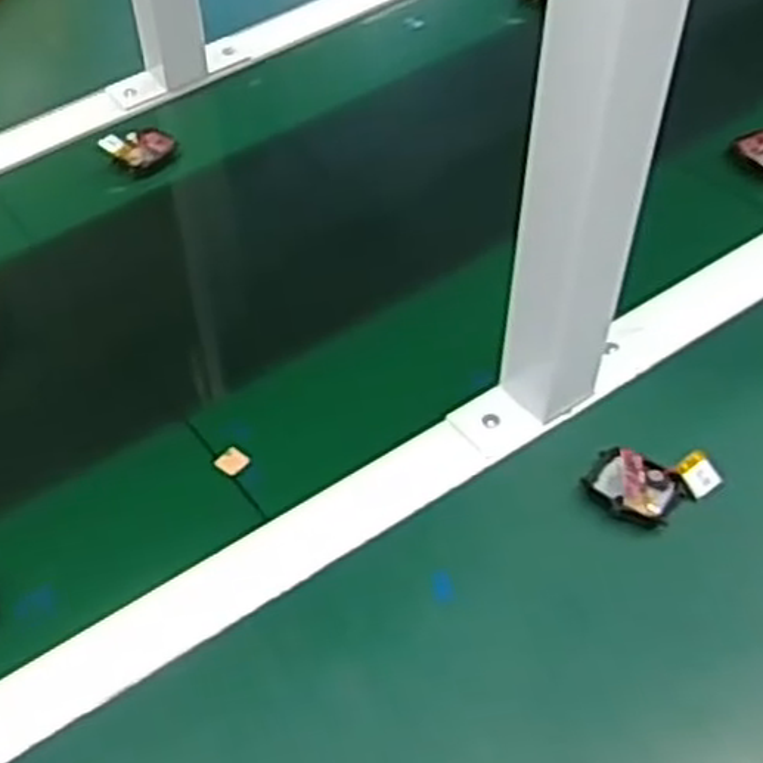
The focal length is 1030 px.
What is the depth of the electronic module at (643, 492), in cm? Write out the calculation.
Opposite edges: (580, 483), (717, 491)
True size ≈ 7.4 cm
Apparent size = √((717 - 580)² + (491 - 483)²) = 137 px
Depth = focal length × true size / apparent size = 1030 × 7.4 / 137 = 55.6 cm
